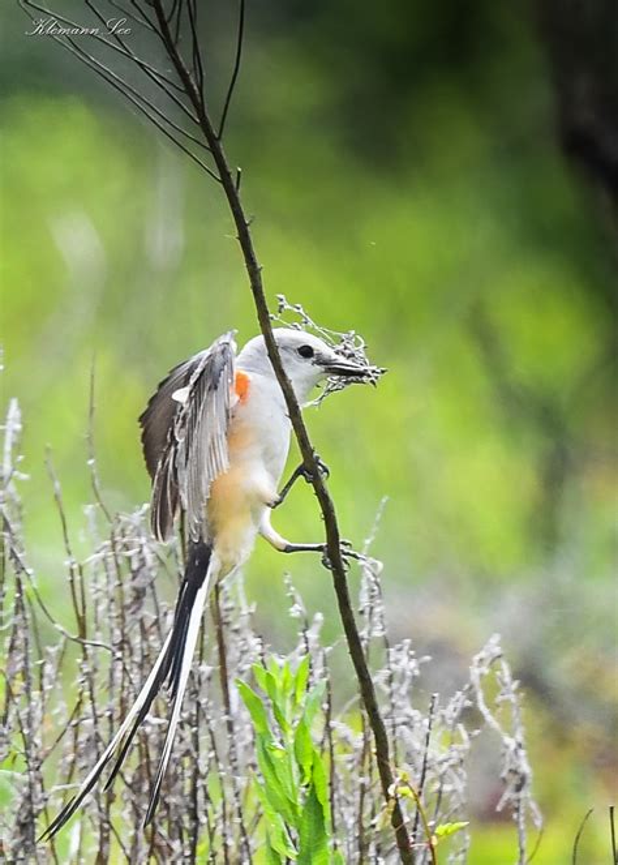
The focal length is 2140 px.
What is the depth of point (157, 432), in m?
1.092
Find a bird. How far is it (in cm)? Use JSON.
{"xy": [218, 496], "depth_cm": 106.2}
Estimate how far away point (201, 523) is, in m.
1.046
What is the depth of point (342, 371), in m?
1.038
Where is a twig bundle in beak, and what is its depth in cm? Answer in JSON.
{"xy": [340, 346], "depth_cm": 106.4}
